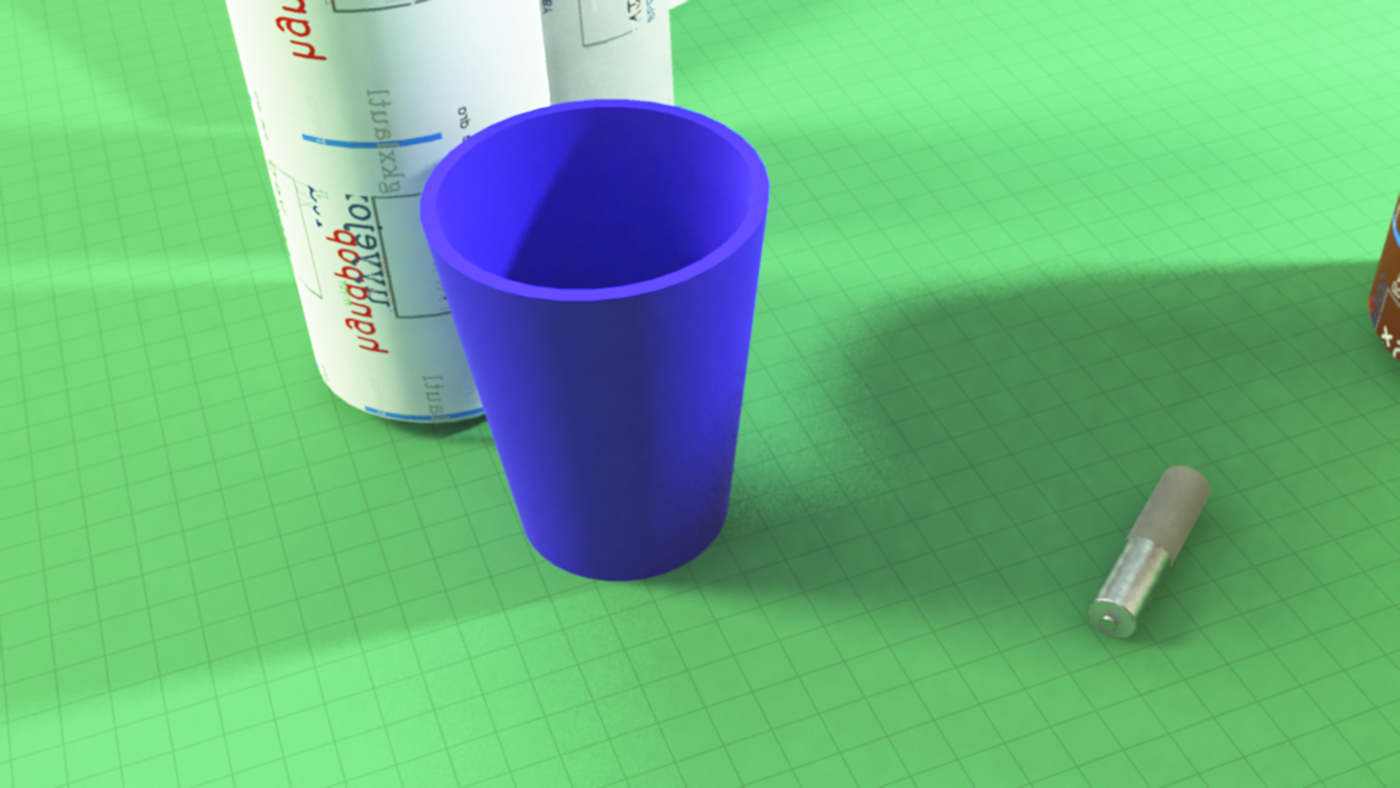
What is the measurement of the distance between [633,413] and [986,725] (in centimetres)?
9.0

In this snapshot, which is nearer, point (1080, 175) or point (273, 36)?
point (273, 36)

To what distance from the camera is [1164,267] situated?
0.423m

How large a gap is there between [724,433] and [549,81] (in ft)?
0.383

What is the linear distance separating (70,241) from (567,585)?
19.2 cm

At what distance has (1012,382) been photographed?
392mm

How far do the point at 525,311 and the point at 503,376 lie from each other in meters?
0.022

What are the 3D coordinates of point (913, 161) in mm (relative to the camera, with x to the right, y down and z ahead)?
(59, -65, 463)

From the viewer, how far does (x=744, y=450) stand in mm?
379

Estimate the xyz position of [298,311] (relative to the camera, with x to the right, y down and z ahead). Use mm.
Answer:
(-102, -21, 423)

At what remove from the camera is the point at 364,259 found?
1.152 feet

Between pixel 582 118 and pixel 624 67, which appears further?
pixel 624 67

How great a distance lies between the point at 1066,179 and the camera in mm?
454

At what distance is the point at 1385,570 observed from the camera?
0.344m

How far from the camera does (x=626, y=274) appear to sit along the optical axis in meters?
0.356

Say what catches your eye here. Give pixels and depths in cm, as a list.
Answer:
- battery [1148, 553]: 33.6 cm

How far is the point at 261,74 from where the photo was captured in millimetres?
331

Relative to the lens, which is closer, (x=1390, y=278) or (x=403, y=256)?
(x=403, y=256)
